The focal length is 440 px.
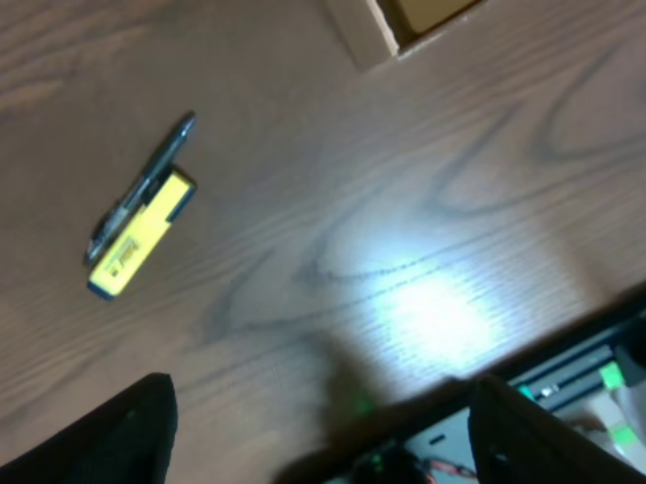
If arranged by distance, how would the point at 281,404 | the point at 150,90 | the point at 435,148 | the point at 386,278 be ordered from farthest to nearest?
the point at 281,404 → the point at 386,278 → the point at 435,148 → the point at 150,90

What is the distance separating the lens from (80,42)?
0.300 m

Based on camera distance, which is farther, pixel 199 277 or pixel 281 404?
pixel 281 404

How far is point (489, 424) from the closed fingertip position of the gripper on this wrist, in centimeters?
3.6

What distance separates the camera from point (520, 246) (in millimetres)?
367

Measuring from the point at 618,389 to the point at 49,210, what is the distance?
0.501m

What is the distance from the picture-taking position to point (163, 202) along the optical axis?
31.9 cm

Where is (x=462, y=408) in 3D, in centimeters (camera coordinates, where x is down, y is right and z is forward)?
(14.4, 12.1, 37.9)

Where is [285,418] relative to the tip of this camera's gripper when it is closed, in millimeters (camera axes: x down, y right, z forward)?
(127, -32, 301)

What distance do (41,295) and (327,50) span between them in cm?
29.5

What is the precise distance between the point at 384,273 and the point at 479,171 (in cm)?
11.1

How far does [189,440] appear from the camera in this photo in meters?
0.396

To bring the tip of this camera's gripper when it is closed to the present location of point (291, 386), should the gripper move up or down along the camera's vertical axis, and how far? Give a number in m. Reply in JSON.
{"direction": "down", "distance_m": 0.095}

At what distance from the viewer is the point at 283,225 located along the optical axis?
34.7 cm

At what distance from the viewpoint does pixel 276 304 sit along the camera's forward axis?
1.197 ft

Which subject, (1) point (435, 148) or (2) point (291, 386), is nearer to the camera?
(1) point (435, 148)

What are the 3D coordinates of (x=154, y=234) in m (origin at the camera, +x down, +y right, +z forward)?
(-0.006, -0.127, 0.327)

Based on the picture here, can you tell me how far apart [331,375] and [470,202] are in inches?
7.49

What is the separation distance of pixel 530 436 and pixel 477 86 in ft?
1.015

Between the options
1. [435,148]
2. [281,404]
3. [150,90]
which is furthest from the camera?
[281,404]

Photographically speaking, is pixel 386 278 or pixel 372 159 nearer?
pixel 372 159

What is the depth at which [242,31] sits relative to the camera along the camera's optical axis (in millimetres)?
306

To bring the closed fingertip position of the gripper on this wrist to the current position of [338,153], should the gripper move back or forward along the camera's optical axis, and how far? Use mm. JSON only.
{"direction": "forward", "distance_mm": 239}

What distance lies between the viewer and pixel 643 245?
37.5 centimetres

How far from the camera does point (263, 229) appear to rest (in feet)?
1.136

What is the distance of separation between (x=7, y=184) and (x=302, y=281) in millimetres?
235

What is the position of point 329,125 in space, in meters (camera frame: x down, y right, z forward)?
(-0.087, 0.004, 0.328)
